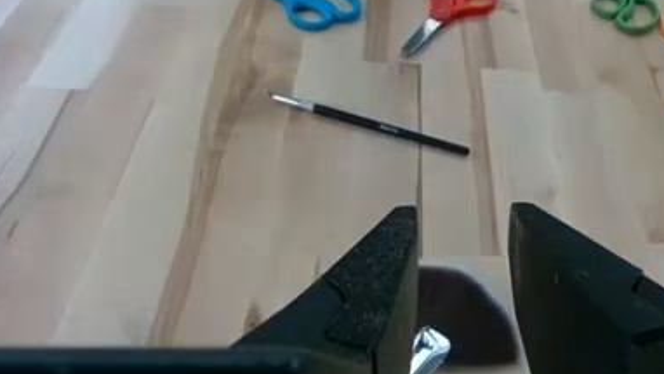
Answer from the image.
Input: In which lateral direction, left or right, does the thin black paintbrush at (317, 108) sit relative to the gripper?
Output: Looks like left.
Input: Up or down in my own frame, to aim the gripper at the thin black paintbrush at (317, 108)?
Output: In gripper coordinates, the vertical direction toward the thin black paintbrush at (317, 108) is down.
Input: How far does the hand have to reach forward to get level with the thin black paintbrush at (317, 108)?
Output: The thin black paintbrush at (317, 108) is 25.6 cm ahead.
